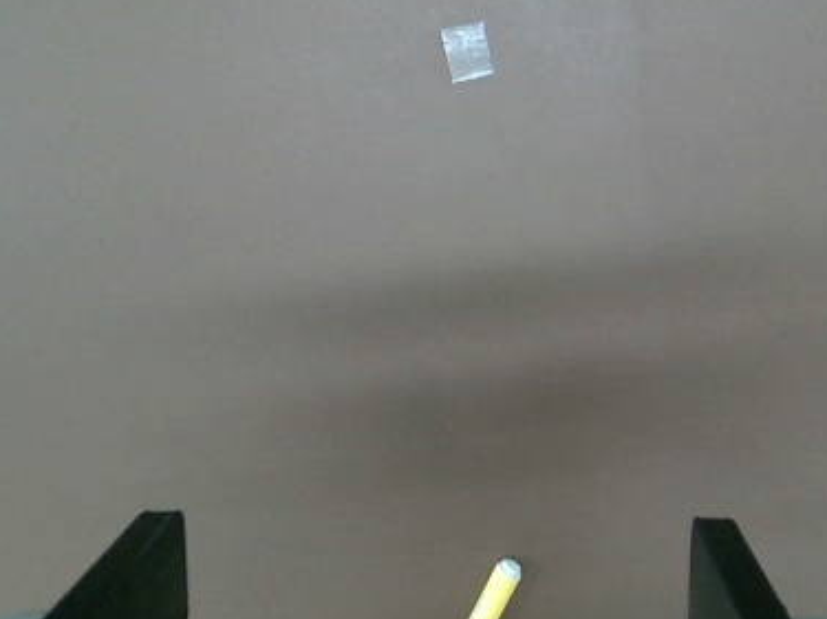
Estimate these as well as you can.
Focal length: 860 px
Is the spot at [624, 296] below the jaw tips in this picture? No
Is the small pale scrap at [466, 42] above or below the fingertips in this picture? Above
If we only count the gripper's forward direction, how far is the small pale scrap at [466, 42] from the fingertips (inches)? About 13 in
